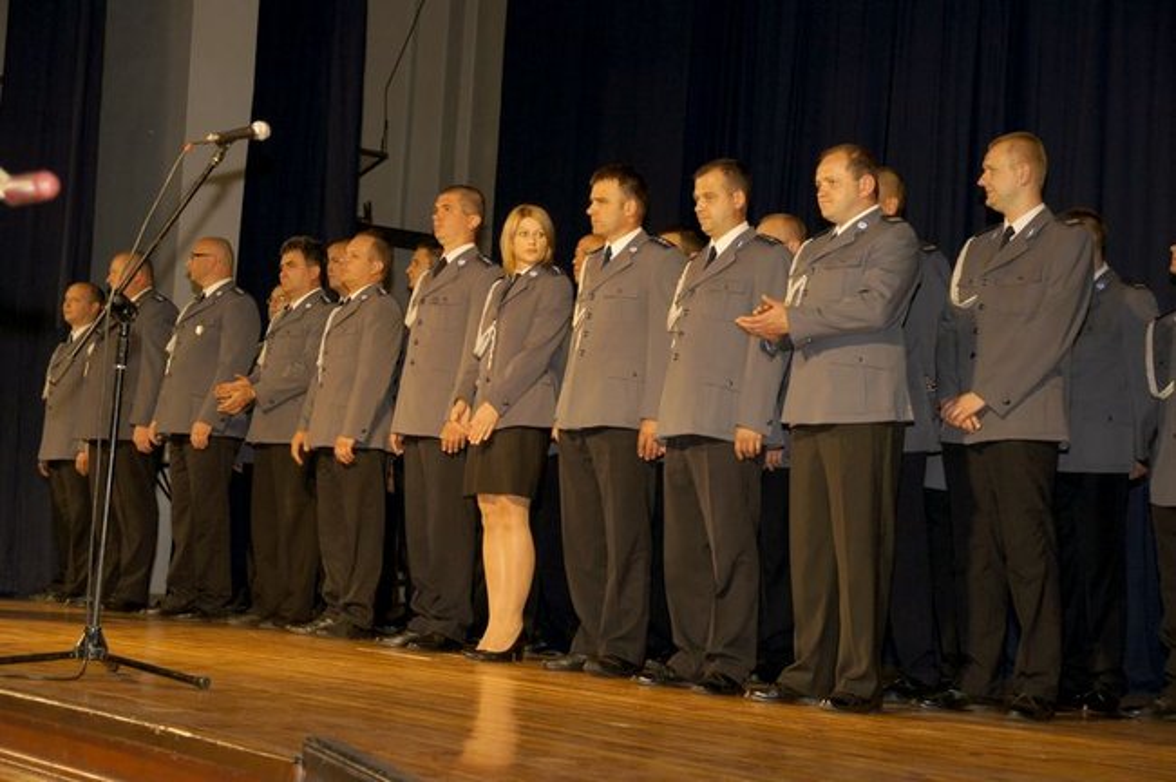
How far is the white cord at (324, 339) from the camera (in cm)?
965.0
